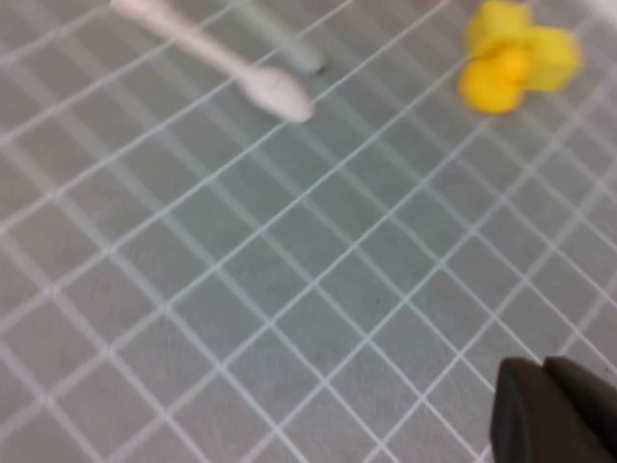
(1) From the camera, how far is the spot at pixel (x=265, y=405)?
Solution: approximately 34.5 centimetres
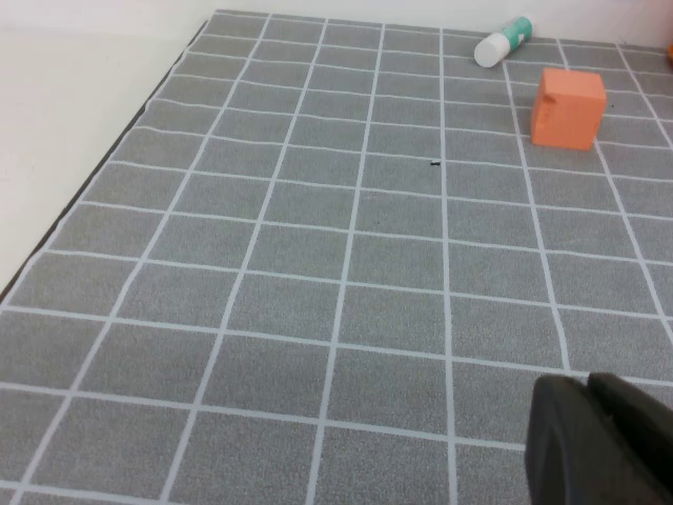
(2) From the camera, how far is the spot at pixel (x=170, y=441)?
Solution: approximately 24.2 centimetres
